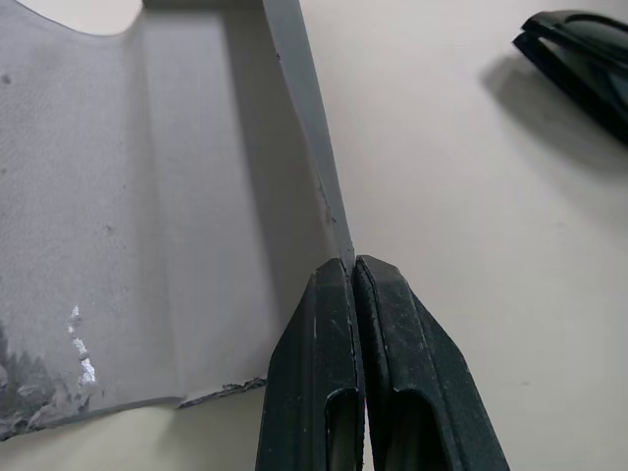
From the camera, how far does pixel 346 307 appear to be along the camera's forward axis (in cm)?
7.2

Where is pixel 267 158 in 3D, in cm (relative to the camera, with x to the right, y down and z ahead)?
(-1.6, -2.7, 13.1)

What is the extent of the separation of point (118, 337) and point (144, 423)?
0.027m

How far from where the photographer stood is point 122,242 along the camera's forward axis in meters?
0.127

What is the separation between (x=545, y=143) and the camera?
0.139m

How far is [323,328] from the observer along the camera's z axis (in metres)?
0.067

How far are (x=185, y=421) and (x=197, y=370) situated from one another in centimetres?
1.3

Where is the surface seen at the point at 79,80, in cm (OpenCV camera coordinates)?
(-9.4, -6.4, 15.3)

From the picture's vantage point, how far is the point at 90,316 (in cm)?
11.3

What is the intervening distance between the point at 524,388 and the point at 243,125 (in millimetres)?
123

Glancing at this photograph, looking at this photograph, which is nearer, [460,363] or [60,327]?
[460,363]

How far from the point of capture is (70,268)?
0.391 feet

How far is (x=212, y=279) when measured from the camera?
11.5 cm

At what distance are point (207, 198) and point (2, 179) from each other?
71 millimetres

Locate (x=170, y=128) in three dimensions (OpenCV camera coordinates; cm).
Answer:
(-5.2, -4.0, 13.9)

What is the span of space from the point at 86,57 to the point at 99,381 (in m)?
0.132

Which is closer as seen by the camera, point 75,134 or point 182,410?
point 182,410

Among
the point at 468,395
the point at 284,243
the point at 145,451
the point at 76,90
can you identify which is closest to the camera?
the point at 468,395

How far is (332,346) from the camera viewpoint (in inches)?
2.51

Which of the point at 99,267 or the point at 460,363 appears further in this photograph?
the point at 99,267

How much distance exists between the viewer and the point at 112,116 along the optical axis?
149mm

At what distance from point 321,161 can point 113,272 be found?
7.5 cm

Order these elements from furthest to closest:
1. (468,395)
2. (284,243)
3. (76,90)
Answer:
(76,90) > (284,243) > (468,395)
